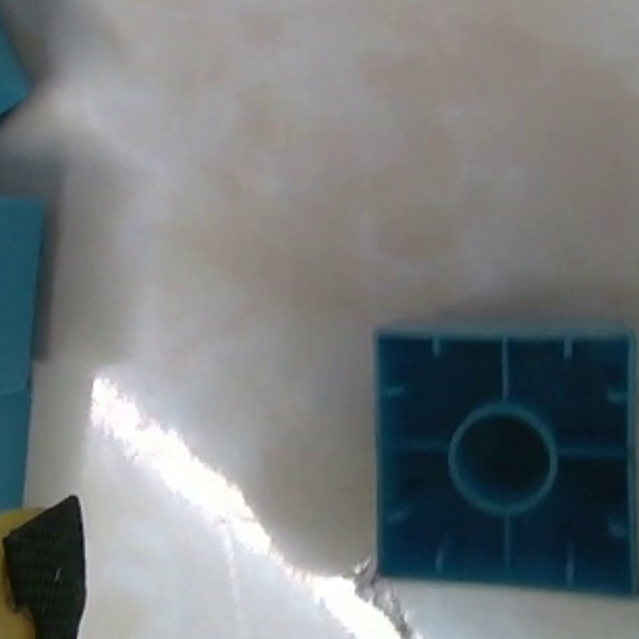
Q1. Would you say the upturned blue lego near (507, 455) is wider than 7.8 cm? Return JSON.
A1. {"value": false}

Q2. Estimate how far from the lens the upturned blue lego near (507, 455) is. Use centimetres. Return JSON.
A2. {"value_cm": 10.6}

